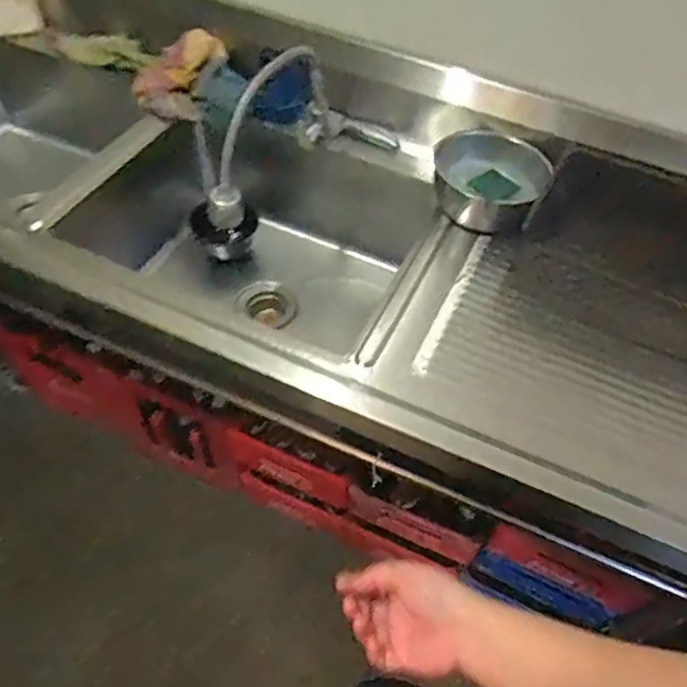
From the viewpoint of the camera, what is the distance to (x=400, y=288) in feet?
2.945

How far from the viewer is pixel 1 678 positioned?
1.806 meters

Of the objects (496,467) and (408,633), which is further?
(496,467)

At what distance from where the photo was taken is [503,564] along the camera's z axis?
3.690 feet

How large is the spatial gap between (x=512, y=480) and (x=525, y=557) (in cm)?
43.3

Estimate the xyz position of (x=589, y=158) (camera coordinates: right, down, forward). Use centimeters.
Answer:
(39.4, -29.6, 98.0)

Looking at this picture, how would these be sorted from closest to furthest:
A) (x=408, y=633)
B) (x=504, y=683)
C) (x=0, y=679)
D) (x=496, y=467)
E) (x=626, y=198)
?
(x=504, y=683) → (x=408, y=633) → (x=496, y=467) → (x=626, y=198) → (x=0, y=679)

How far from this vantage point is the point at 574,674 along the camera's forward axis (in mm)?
397

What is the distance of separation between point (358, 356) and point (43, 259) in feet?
1.556

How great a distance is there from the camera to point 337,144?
3.529 ft

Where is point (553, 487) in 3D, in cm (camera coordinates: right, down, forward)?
(24.3, 16.7, 69.0)

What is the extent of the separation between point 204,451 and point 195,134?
0.660 meters

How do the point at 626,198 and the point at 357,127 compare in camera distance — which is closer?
the point at 626,198

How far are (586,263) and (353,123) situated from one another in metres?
0.496

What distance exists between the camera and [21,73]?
1380 mm

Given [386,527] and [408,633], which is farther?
[386,527]

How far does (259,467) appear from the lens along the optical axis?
1.268 metres

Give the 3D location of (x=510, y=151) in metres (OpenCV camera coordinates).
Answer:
(0.269, -0.306, 0.985)

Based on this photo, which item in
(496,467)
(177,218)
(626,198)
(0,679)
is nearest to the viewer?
(496,467)

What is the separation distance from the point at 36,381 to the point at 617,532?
1.321m

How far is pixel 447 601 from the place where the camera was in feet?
1.503

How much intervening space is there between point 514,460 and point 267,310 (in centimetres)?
63.3

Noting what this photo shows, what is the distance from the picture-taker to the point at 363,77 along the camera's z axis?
1175mm
